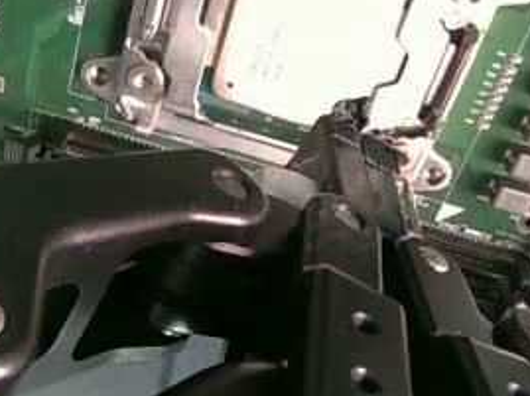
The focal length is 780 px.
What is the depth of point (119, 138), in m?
0.211
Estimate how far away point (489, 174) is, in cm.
21.5
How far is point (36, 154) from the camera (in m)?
0.204
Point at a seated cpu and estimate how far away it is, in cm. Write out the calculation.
Location: (298, 24)
Opposite edges: (229, 12), (400, 66)
Span in pixels = sqrt((400 - 229)^2 + (66 - 12)^2) = 179 px
Real span ≈ 4.4 cm
Distance = focal length * real span / span in pixels = 780 * 4.4 / 179 = 19.2 cm
